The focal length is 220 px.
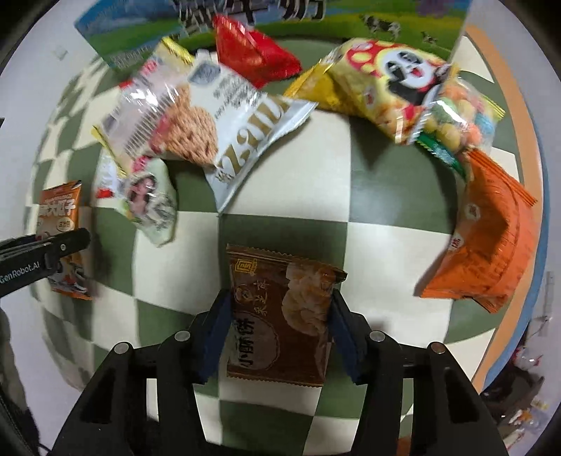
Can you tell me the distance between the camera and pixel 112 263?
135 mm

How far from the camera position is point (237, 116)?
11.5 centimetres

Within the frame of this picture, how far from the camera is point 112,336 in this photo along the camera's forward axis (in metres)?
0.134

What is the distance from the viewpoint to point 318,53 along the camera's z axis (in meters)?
0.109

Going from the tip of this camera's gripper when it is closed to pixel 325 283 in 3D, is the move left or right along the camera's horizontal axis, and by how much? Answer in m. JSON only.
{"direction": "right", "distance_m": 0.021}

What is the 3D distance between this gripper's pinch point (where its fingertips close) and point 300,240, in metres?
0.039

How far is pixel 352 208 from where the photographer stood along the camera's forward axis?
0.363 feet

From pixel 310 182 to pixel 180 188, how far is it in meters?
0.082

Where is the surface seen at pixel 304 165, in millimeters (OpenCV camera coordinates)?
(13, -39, 113)

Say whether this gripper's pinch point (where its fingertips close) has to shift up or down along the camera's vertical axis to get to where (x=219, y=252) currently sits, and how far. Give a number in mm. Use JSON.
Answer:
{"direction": "up", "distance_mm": 28}

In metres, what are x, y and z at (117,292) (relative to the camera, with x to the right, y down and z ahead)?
(-0.128, 0.043, 0.133)

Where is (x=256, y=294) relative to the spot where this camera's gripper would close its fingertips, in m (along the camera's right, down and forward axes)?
(-0.012, -0.009, -0.026)

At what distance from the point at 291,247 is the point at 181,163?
0.093 metres

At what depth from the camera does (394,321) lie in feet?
0.339

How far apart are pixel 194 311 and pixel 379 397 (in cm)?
11.5

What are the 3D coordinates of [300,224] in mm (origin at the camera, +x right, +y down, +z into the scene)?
(11, -7, 115)

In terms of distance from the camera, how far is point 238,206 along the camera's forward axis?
0.117m

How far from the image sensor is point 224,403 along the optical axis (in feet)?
0.390

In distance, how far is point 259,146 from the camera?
0.111 metres

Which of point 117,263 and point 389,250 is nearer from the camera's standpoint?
point 389,250

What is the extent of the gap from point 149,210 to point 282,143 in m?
0.093

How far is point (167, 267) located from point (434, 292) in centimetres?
16.5

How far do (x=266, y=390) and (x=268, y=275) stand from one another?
0.082 metres

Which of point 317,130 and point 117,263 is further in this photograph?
point 117,263
